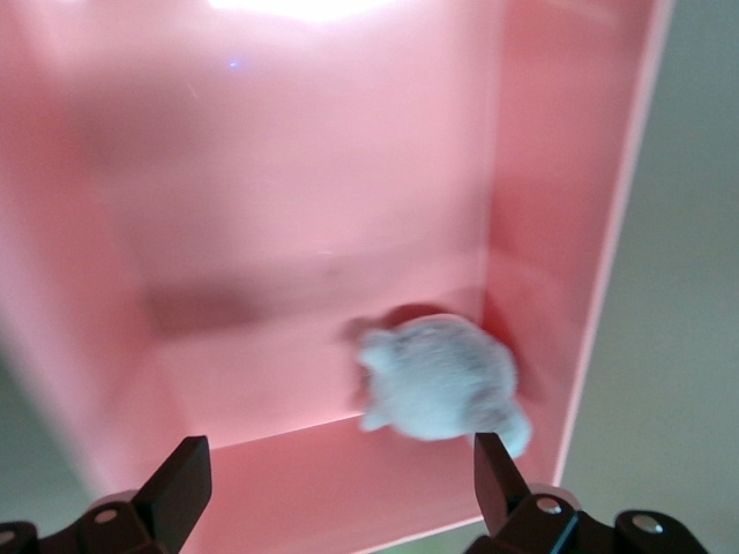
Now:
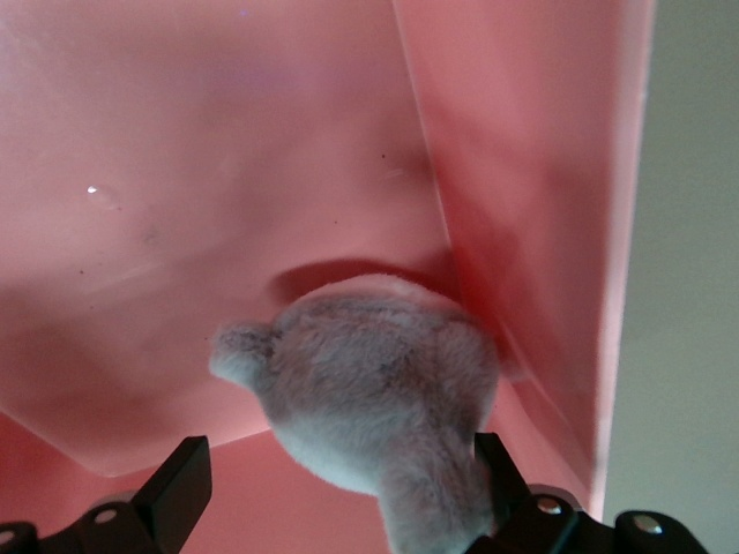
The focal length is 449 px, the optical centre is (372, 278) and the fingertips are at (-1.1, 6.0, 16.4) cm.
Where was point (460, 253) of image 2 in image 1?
[493, 307]
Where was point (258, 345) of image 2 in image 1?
[392, 344]
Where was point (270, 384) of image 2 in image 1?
[400, 367]
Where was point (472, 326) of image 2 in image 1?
[506, 344]
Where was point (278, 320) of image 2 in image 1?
[406, 329]
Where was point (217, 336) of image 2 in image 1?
[363, 336]
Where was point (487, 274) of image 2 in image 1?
[510, 319]
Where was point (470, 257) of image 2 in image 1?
[499, 310]
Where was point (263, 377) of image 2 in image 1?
[394, 363]
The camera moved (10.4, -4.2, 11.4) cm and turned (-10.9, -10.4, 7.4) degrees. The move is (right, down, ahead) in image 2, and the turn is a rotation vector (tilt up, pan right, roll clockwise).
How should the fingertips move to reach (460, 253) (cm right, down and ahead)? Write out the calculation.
Match in image 1: (493, 307)
Lens distortion: small
Corrected for the turn = (493, 307) rotated by (10.9, 10.4, -7.4) degrees = (585, 197)
Parallax in x = 585 - 460 = 125 px
Pixels from centre = 585 - 372 = 213 px
Depth = (focal length * move right - pixels from centre * move ahead) / parallax = (449 * 10.4 - 213 * 11.4) / 125 = (4669.6 - 2428.2) / 125 = 2241.4 / 125 = 17.9 cm
Right of the camera = (x - centre x) * depth / focal length = (460 - 372) * 17.9 / 449 = 3.5 cm
Down from the camera = (y - centre y) * depth / focal length = (253 - 278) * 17.9 / 449 = -1.0 cm
From the fingertips = (right, down, depth) - fingertips = (3.5, -1.0, 17.9) - (-1.1, 6.0, 16.4) = (4.6, -7.0, 1.5) cm
Is that point where the fingertips would close? no
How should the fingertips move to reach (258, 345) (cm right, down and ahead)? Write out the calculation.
Match in image 1: (392, 344)
Lens distortion: small
Corrected for the turn = (392, 344) rotated by (10.9, 10.4, -7.4) degrees = (478, 250)
Parallax in x = 478 - 258 = 220 px
Pixels from centre = 478 - 372 = 106 px
Depth = (focal length * move right - pixels from centre * move ahead) / parallax = (449 * 10.4 - 106 * 11.4) / 220 = (4669.6 - 1208.4) / 220 = 3461.2 / 220 = 15.7 cm
Right of the camera = (x - centre x) * depth / focal length = (258 - 372) * 15.7 / 449 = -4.0 cm
Down from the camera = (y - centre y) * depth / focal length = (345 - 278) * 15.7 / 449 = 2.3 cm
From the fingertips = (right, down, depth) - fingertips = (-4.0, 2.3, 15.7) - (-1.1, 6.0, 16.4) = (-2.9, -3.7, -0.7) cm
Is that point where the fingertips would close? no
